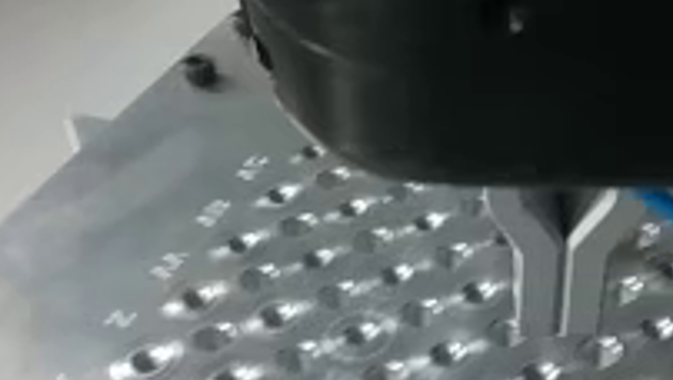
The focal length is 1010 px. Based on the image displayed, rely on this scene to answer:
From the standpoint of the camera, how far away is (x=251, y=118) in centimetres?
29.2

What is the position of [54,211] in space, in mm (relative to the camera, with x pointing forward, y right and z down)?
(268, -70, 6)

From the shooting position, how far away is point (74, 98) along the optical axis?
1673 mm

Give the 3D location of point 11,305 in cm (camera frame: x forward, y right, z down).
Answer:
(24.2, -7.3, 2.6)

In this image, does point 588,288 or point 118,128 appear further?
point 118,128

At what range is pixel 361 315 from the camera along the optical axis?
22.4 cm

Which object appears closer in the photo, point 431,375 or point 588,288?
point 588,288

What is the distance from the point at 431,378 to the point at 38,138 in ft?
4.831

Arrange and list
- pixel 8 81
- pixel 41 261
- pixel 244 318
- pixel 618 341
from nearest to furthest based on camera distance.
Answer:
1. pixel 618 341
2. pixel 244 318
3. pixel 41 261
4. pixel 8 81

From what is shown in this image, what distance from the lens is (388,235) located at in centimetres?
24.4

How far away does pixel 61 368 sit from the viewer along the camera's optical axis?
0.224 m

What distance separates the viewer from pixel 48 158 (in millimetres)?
1556

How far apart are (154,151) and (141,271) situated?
0.049 metres

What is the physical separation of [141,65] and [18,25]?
292 mm

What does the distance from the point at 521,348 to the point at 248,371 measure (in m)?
0.058

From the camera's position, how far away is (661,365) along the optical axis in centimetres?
20.1

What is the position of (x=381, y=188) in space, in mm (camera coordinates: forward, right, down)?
(258, 11, 0)

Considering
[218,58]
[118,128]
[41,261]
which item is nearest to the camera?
[41,261]

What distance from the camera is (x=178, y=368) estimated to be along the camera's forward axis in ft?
0.717

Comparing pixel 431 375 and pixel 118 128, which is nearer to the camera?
pixel 431 375

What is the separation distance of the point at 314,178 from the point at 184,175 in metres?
0.034

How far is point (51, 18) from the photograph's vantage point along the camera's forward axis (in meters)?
1.894

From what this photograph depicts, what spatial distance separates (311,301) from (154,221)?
0.170ft
